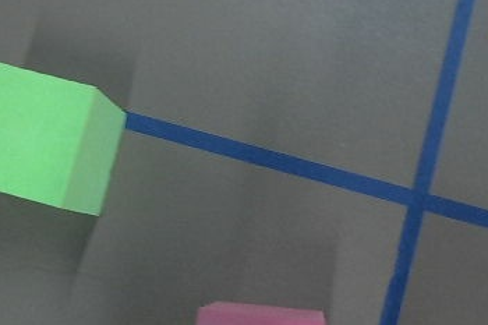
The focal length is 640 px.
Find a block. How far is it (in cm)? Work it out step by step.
Position in the image: (34, 137)
Edge pixels: (17, 195), (48, 76)
Apparent size = sqrt((48 - 17)^2 + (195 - 76)^2) = 123 px
Actual size: about 5.8 cm
Distance = focal length * actual size / apparent size = 640 * 5.8 / 123 = 30.2 cm
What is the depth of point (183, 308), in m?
0.371
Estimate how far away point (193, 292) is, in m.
0.372
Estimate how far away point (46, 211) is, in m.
0.375
